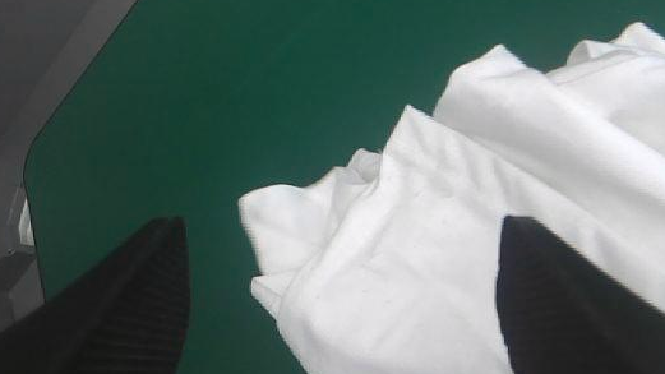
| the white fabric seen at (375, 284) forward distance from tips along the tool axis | 91 millimeters. |
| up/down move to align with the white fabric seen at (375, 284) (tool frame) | Down by 75 millimeters. |
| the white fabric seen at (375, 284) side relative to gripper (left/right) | Right. |
